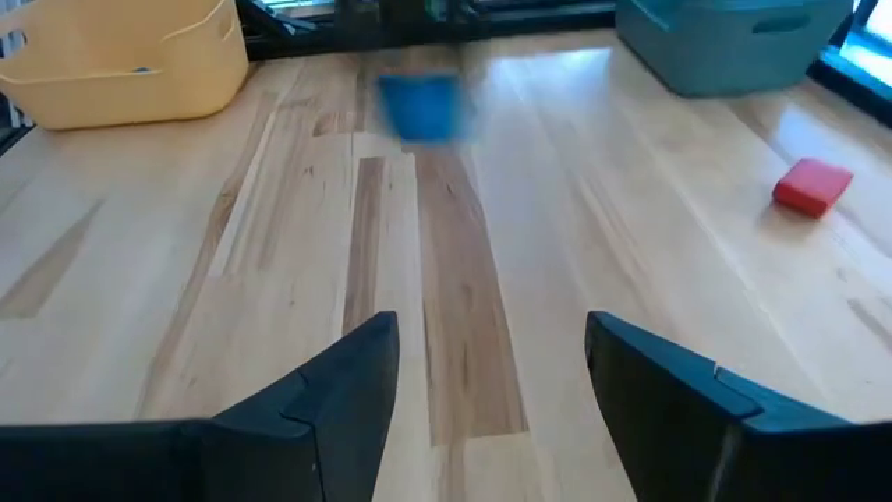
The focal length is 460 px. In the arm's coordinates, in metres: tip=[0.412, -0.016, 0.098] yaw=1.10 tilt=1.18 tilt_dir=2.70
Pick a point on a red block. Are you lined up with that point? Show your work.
Red block: at (810, 188)
Where the gripper would land if lowered straight down: (497, 490)
Offset right in the picture ≈ 0.199 m
Offset up in the picture ≈ 0.160 m
Picture right, in the arm's axes = (cos(yaw), sin(yaw)) = (cos(1.10), sin(1.10)) = (0.454, 0.891)
Picture up, in the arm's axes = (-sin(yaw), cos(yaw)) = (-0.891, 0.454)
Move = offset right × picture right + offset up × picture up = 0.199 × (0.454, 0.891) + 0.160 × (-0.891, 0.454) = (-0.052, 0.250) m
Target = tip + move = (0.412, -0.016) + (-0.052, 0.250) = (0.360, 0.234) m
Length of the move = √((-0.052)² + 0.250²) = 0.255 m
Lined up (within 0.02 m)? 0.255 ≥ 0.02, so no
